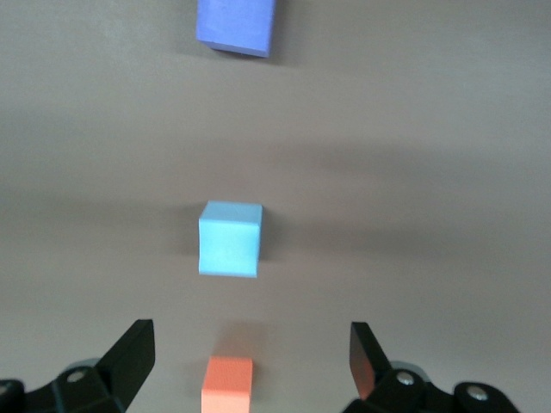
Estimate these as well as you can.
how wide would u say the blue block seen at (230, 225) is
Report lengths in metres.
Approximately 0.061 metres.
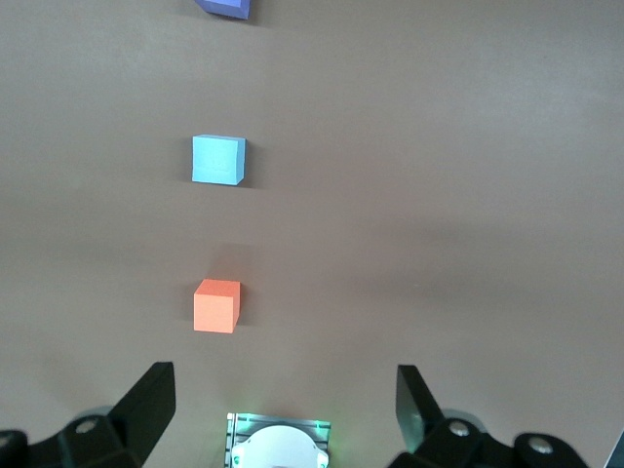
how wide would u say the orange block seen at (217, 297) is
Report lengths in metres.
Approximately 0.067 metres.
